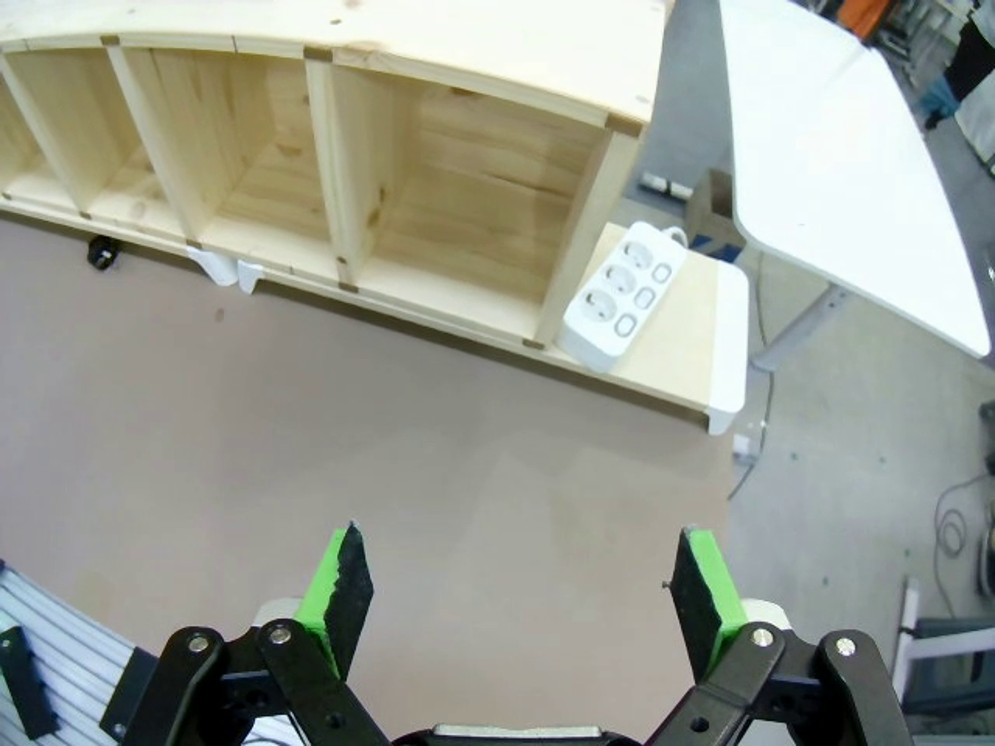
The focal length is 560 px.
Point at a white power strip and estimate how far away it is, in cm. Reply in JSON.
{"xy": [610, 311], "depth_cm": 54.3}
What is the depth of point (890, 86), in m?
1.141
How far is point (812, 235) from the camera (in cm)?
78.5
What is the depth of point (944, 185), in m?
2.603
